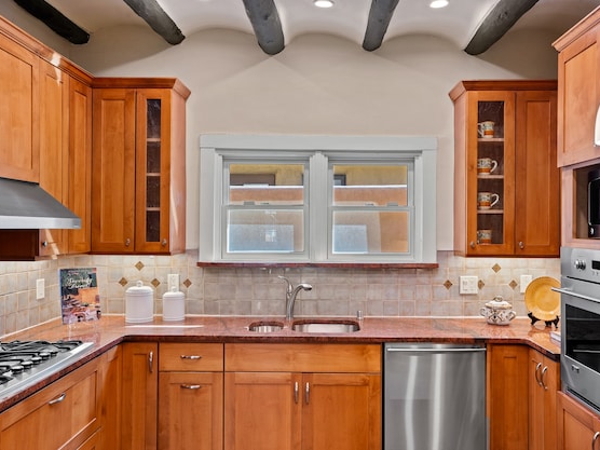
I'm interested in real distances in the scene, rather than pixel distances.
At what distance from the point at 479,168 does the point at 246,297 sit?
1733 mm

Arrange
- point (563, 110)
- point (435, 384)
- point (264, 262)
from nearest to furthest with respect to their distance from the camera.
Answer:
1. point (563, 110)
2. point (435, 384)
3. point (264, 262)

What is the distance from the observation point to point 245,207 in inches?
136

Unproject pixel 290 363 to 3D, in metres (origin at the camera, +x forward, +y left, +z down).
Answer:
(2.82, 0.05, 0.77)

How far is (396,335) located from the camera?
2.82m

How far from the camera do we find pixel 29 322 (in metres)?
2.95

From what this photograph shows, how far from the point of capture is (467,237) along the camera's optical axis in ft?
10.1

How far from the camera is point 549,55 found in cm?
335

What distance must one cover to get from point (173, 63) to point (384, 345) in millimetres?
2322

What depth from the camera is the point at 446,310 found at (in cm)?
339

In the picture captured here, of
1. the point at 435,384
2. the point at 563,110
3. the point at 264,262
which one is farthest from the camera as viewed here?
the point at 264,262

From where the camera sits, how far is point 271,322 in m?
3.27

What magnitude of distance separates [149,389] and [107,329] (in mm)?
446

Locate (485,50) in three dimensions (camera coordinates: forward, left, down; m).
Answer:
(3.32, -1.23, -1.17)

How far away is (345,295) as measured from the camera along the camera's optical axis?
11.2 ft

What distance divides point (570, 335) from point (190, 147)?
2507mm

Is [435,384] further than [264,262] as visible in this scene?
No

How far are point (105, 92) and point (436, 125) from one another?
2.15 meters

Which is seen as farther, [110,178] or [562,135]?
[110,178]

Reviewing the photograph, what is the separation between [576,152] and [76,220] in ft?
7.93

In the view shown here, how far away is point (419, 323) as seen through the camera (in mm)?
3182

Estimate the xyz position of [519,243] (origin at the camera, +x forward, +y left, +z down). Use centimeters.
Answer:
(304, -135, 11)

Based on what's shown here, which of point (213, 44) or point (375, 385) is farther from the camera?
point (213, 44)
